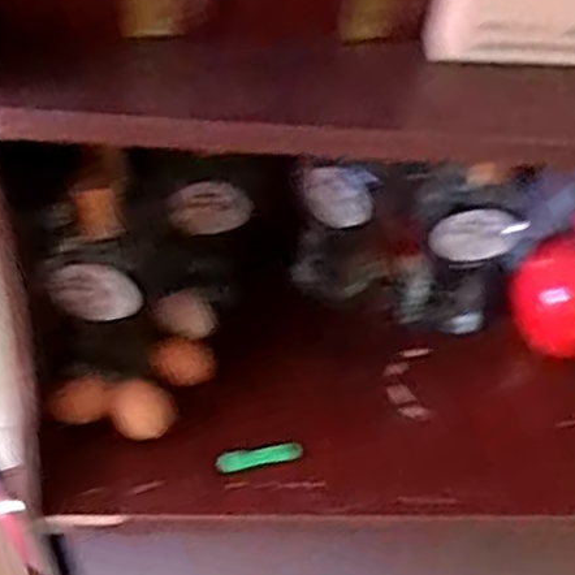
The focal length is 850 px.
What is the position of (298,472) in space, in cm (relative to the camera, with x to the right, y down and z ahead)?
(1.0, 16.5, 76.1)

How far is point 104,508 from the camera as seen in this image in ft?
2.367

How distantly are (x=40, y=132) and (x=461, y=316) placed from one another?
496 mm

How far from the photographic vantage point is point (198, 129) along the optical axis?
49.2 cm

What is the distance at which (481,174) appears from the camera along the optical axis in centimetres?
74.2

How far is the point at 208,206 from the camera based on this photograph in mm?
763

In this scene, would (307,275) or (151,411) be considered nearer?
(151,411)

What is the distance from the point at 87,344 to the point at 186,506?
187 millimetres

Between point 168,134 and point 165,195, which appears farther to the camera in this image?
point 165,195

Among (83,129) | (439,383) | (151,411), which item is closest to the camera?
(83,129)

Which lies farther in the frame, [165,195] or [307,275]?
[307,275]

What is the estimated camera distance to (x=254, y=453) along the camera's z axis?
766mm

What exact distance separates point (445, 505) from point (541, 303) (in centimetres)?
21.2

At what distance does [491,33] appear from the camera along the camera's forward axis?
0.527m

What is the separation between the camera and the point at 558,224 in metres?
0.813

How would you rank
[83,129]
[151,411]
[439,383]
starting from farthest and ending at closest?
[439,383] → [151,411] → [83,129]

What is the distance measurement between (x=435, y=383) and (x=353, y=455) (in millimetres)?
136

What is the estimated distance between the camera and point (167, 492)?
738 millimetres

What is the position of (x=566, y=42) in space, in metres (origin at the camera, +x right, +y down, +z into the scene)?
(0.174, -0.153, 0.533)

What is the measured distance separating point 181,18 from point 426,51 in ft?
0.519

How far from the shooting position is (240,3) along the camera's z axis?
1.736ft

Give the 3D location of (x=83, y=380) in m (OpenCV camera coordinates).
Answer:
(-0.182, 0.083, 0.761)

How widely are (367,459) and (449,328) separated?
0.558ft
